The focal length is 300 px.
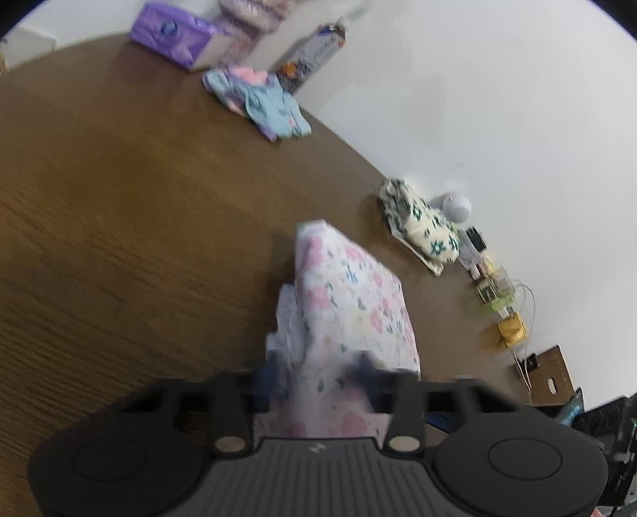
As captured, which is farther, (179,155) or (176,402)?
(179,155)

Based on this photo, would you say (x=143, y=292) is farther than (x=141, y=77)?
No

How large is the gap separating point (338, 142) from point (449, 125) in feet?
0.96

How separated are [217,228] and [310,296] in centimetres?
9.4

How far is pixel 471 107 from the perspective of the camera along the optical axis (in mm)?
543

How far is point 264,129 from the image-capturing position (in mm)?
338

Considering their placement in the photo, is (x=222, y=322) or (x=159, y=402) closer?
(x=159, y=402)

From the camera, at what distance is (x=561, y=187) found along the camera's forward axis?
0.66m

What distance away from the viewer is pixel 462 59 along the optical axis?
0.46 m

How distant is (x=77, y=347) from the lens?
10.3cm

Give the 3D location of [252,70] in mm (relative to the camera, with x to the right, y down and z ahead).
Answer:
(-108, -356, 379)

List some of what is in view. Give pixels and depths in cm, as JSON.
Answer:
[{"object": "brown table", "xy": [120, 223], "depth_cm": 14.9}, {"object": "folded pink-flowered cloth", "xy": [350, 302], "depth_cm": 18.5}]

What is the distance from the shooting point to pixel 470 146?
62.4 cm

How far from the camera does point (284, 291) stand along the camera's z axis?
201 millimetres

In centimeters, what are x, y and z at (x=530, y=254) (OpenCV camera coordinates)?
(77.6, -12.4, 87.7)

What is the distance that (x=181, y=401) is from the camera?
0.245 ft

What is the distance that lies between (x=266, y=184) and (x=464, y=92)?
1.892 feet

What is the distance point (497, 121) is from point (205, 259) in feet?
2.50
